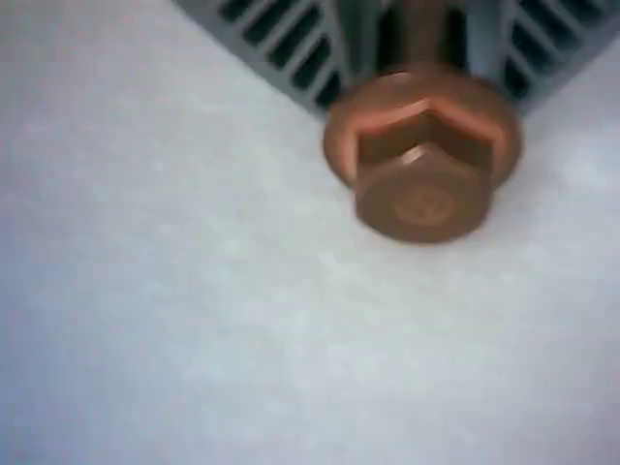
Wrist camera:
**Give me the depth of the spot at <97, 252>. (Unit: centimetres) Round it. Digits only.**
12

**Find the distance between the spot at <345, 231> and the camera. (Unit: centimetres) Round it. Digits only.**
12

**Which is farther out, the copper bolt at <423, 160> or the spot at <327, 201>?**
spot at <327, 201>

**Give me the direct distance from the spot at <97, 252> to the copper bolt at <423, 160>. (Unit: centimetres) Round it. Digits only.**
9

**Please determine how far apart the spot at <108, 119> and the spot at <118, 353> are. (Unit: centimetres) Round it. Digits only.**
7

